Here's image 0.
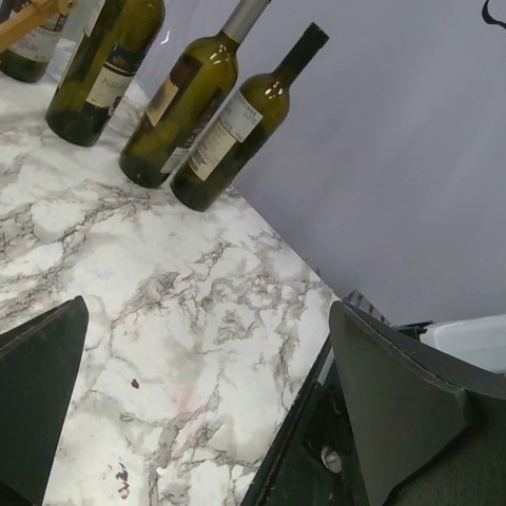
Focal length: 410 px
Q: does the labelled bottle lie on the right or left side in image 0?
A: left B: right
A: A: left
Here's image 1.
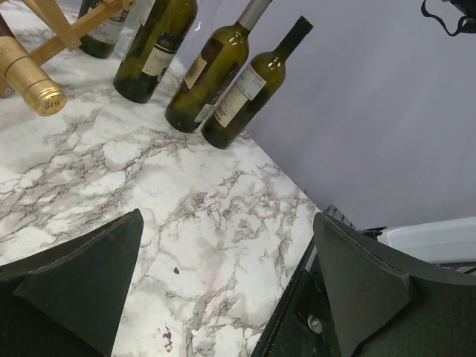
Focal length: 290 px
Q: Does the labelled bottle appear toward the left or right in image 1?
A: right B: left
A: B: left
